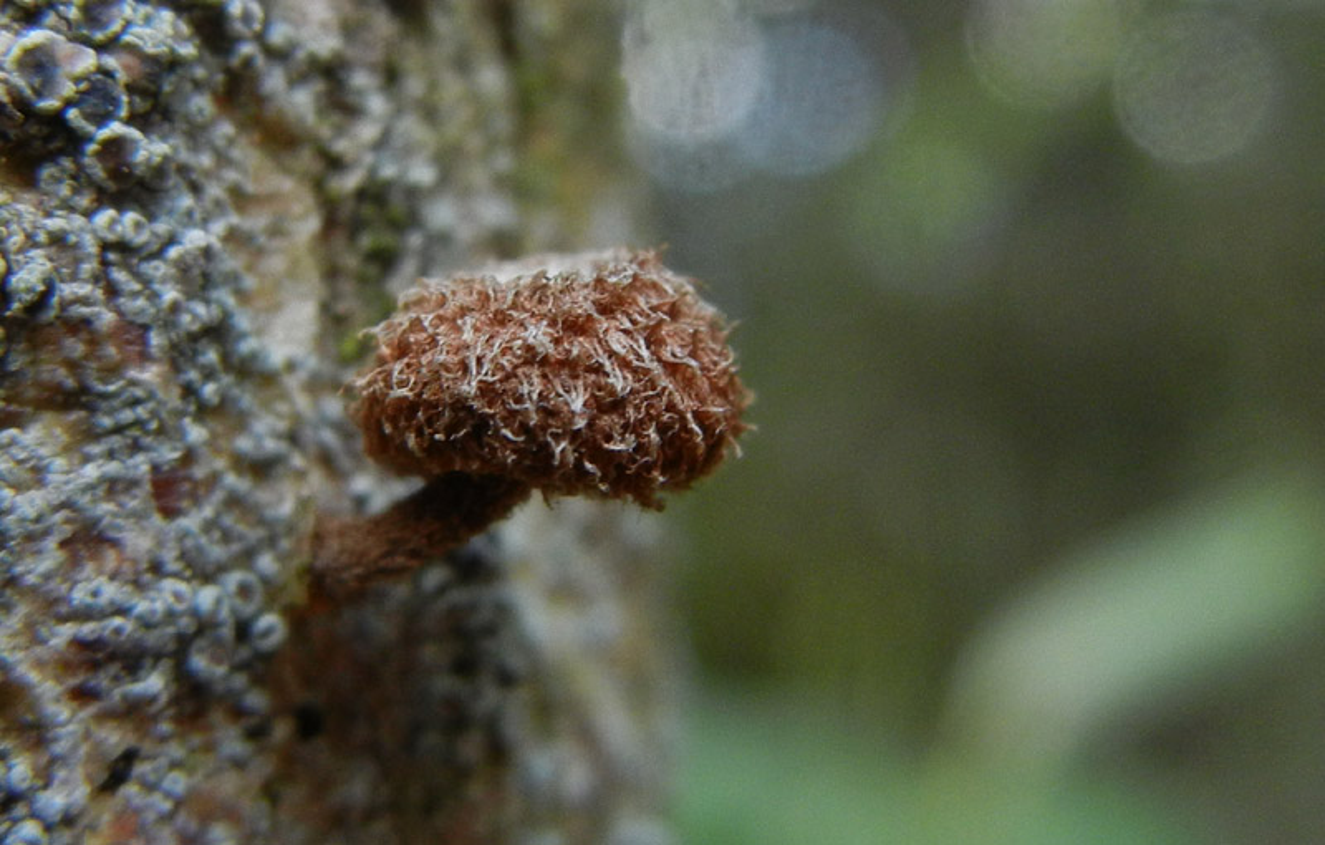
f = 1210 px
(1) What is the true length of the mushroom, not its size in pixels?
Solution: 1.5cm
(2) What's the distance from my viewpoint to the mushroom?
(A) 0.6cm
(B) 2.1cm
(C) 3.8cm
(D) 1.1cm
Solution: (C) 3.8cm
